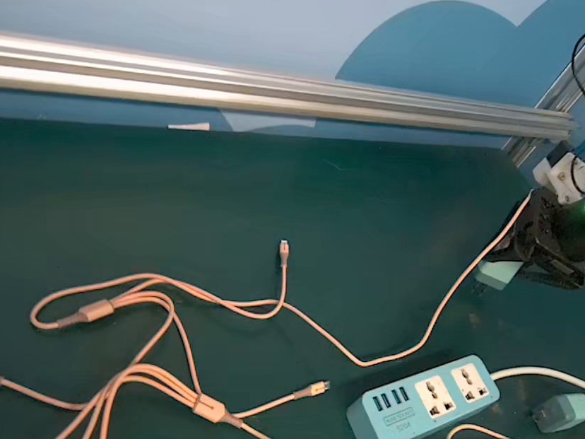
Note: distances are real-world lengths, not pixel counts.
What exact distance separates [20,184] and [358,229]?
0.331m

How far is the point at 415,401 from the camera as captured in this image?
39.5cm

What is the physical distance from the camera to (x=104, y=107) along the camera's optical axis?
524mm

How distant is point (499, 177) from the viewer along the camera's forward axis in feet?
2.402

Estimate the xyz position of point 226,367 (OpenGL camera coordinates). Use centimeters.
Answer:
(-5.4, -11.7, -39.0)

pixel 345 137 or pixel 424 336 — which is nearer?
pixel 424 336

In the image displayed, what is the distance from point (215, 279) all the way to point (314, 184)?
0.602 feet

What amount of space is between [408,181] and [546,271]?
216 millimetres

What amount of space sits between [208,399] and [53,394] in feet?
0.348

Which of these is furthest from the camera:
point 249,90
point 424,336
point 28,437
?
point 249,90

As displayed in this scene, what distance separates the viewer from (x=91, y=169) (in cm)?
47.1

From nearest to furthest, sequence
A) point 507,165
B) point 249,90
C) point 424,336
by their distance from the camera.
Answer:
point 424,336 < point 249,90 < point 507,165

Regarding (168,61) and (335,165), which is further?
(335,165)

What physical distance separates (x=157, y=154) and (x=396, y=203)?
0.287m

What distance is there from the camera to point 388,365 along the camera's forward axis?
445 mm

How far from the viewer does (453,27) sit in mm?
611

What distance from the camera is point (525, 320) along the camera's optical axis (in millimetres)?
554

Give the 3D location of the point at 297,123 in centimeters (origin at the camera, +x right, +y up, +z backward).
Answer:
(0.8, 10.5, -60.3)

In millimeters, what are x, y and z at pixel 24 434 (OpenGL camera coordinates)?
(-177, -134, -316)

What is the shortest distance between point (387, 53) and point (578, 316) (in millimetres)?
409

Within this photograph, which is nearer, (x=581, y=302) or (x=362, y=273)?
(x=362, y=273)

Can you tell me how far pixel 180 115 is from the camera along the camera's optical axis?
0.553m

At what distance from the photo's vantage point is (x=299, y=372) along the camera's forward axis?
409 millimetres
